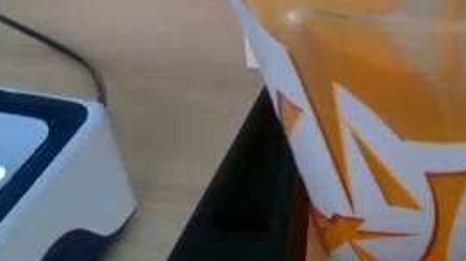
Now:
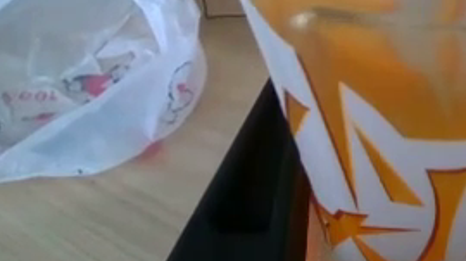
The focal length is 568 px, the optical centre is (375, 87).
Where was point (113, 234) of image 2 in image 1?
out of view
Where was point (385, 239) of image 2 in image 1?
moved
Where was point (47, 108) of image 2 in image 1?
out of view
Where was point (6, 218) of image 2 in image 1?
out of view
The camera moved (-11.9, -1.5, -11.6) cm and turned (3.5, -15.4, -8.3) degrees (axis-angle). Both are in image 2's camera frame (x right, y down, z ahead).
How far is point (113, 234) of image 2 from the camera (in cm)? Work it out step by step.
Same point in image 1: out of view, so can't triangulate
Depth ≈ 38.4 cm
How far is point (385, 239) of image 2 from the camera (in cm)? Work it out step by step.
Same point in image 1: it moved, so can't triangulate
Depth ≈ 8.5 cm
